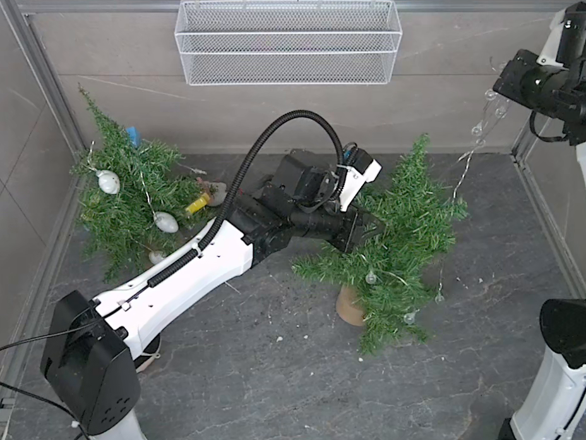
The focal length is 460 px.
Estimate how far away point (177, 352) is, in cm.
89.6
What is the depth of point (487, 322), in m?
0.94
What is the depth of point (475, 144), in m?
0.83
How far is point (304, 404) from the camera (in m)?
0.83
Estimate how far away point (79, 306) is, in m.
0.46
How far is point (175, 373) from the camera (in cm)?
87.0
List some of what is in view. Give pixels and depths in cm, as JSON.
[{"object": "white wire mesh basket", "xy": [228, 51], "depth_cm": 89.9}]
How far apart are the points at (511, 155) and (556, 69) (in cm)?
71.5
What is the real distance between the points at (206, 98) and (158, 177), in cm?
43.5
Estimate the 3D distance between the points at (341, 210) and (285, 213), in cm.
11.0
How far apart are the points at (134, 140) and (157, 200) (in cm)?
11.5
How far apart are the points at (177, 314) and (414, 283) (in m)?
0.37
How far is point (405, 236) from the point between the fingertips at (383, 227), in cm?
4.1
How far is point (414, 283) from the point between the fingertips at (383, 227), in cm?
9.8
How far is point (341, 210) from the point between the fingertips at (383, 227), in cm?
10.4
